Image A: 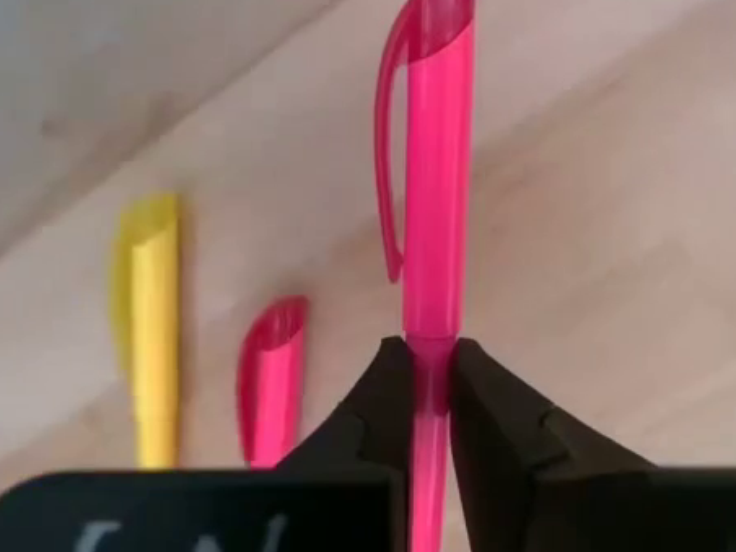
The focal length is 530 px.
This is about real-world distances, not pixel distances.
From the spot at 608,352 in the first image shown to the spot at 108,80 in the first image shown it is 144 millimeters.
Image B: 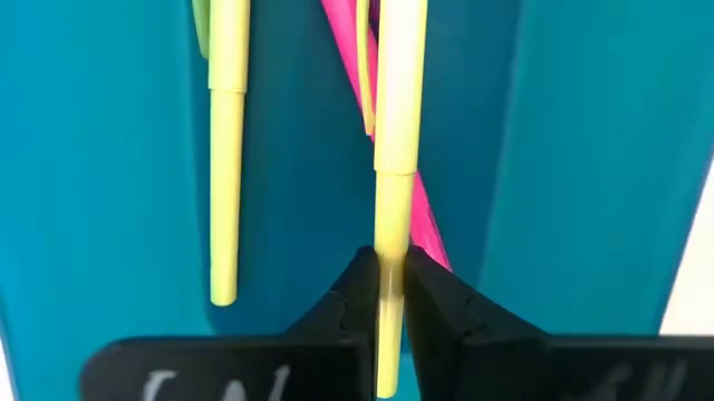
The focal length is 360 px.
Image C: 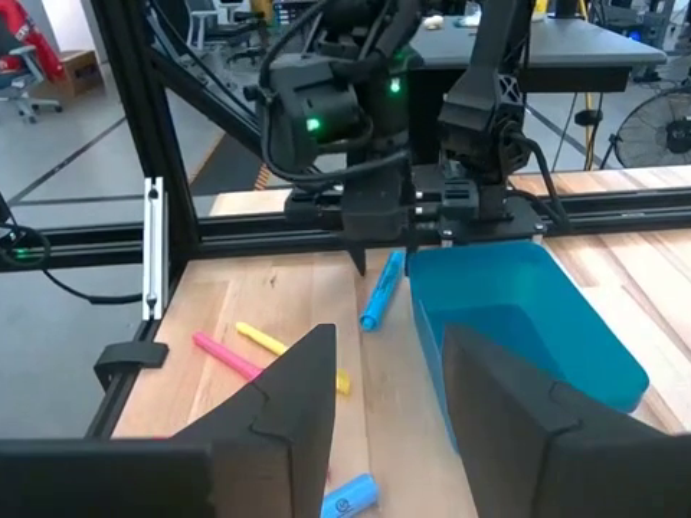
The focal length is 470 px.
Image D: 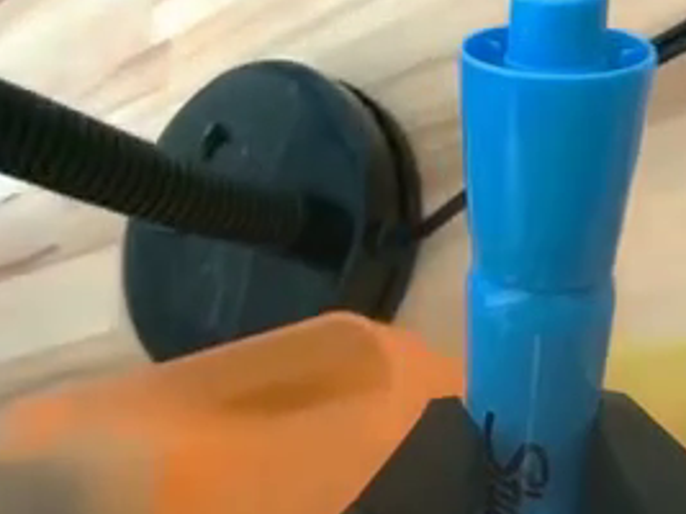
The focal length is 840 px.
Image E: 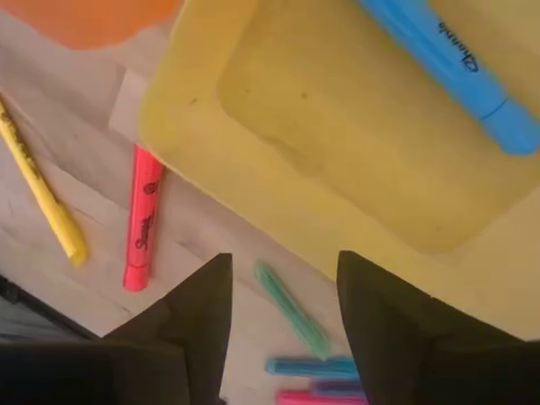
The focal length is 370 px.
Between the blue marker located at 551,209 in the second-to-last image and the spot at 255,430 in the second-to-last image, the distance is 258 millimeters.
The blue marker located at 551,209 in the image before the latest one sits 79 millimeters from the camera.
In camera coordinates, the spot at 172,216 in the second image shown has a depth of 128 millimeters.
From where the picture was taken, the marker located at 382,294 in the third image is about 464 millimeters away.
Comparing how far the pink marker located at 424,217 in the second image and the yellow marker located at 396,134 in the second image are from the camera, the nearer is the yellow marker.
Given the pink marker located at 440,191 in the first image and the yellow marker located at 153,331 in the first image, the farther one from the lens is the yellow marker.
